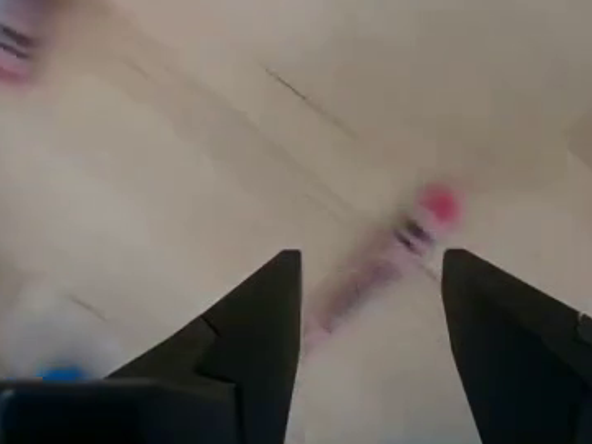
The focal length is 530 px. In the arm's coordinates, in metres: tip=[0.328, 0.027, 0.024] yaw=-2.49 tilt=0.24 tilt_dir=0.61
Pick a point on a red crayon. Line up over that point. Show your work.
Red crayon: pixel (381, 269)
Spot straight below the gripper: (399, 214)
Error right in the picture ≈ -0.004 m
Error up in the picture ≈ -0.016 m
Picture right, in the arm's axes = (cos(yaw), sin(yaw)) = (cos(-2.49), sin(-2.49)) = (-0.795, -0.606)
Picture up, in the arm's axes = (-sin(yaw), cos(yaw)) = (0.606, -0.795)
Move = error right · picture right + error up · picture up = -0.004 · (-0.795, -0.606) + (-0.016) · (0.606, -0.795) = (-0.007, 0.015) m
Target = tip + move = (0.328, 0.027) + (-0.007, 0.015) = (0.321, 0.042) m
Distance to move = √((-0.007)² + 0.015²) = 0.017 m
Lined up before moving (within 0.02 m)? 0.017 < 0.02, so yes
